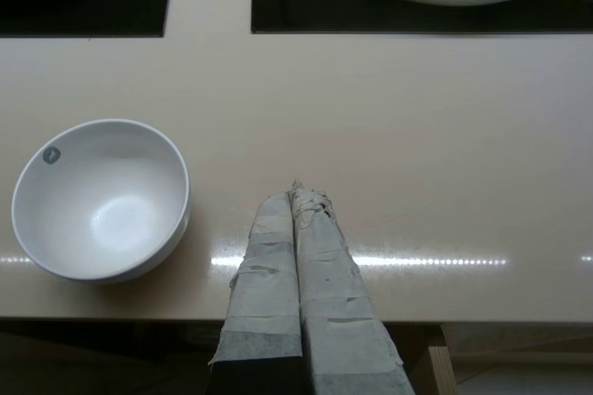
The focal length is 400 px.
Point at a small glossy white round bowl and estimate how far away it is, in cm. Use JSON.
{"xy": [101, 208], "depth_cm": 30.7}
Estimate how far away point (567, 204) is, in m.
0.323
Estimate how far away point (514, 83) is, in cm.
37.1
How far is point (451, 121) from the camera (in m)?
0.355
